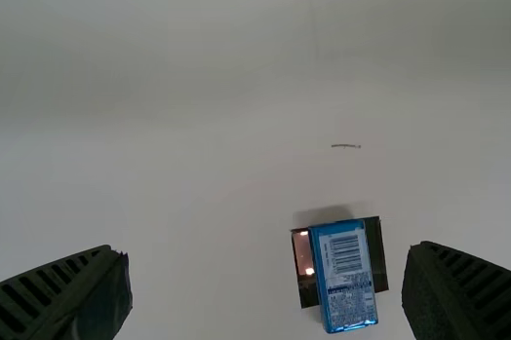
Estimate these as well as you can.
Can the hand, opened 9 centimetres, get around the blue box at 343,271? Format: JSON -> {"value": true}
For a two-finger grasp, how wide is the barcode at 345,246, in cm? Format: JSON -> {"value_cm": 1.9}
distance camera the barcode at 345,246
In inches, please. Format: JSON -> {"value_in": 10.6}
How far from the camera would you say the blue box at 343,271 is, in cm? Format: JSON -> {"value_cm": 26.8}
